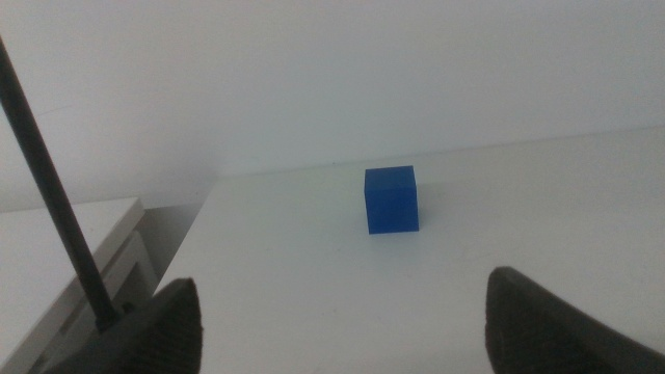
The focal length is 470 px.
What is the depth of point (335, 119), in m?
0.635
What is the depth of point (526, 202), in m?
0.493
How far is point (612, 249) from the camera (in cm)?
40.0
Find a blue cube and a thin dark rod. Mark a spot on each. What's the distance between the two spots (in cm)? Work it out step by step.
Blue cube: at (392, 199), depth ≈ 45.6 cm
Thin dark rod: at (52, 178), depth ≈ 42.1 cm
Difference in the image plane ≈ 30.7 cm
Depth difference = 45.6 - 42.1 = 3.5 cm
Straight-line distance = √(difference in the image plane² + depth difference²) = √(30.7² + 3.5²) = 30.9 cm
